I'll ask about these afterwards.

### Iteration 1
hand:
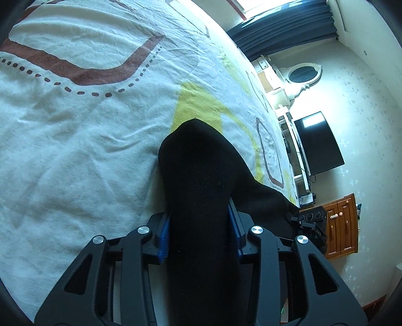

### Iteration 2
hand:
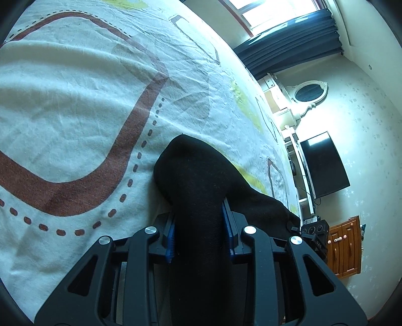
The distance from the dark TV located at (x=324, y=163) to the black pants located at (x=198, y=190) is 207cm.
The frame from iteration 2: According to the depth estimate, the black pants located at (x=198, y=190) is 10cm from the camera.
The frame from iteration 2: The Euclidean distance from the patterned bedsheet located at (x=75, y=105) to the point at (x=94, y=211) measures 7cm.
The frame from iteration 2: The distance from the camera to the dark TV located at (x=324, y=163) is 147cm.
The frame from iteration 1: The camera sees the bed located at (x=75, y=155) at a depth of 7cm.
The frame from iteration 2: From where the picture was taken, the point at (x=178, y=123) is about 16cm away.
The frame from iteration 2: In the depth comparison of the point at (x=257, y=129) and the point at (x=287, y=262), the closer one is the point at (x=287, y=262).
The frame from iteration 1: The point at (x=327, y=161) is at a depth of 136cm.
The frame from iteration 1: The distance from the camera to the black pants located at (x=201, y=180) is 11cm.
